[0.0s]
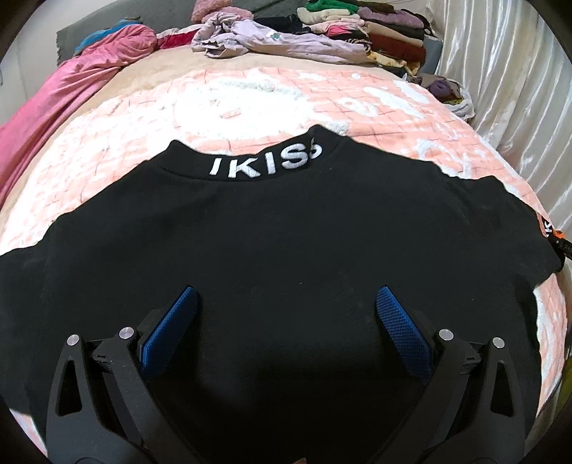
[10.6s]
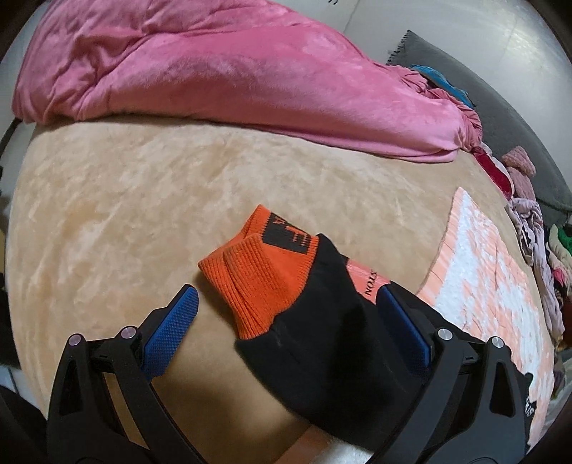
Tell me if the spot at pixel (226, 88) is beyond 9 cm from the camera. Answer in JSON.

{"answer": true}

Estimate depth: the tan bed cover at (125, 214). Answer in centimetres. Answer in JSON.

{"answer_cm": 13.3}

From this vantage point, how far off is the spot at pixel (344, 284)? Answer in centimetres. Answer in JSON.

{"answer_cm": 13.7}

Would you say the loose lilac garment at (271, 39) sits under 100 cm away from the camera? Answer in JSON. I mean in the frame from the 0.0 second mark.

{"answer": true}

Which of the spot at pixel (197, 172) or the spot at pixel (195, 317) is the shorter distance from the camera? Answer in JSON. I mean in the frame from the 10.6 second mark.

{"answer": "spot at pixel (195, 317)"}

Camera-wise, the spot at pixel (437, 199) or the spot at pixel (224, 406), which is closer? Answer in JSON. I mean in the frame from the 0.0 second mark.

{"answer": "spot at pixel (224, 406)"}

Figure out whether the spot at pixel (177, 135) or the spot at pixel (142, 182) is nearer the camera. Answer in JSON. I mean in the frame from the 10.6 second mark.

{"answer": "spot at pixel (142, 182)"}

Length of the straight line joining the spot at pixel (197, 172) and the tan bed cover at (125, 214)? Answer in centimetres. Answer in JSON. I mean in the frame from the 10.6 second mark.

{"answer_cm": 7.5}

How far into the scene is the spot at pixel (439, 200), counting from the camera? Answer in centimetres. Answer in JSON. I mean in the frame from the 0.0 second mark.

{"answer_cm": 16.0}

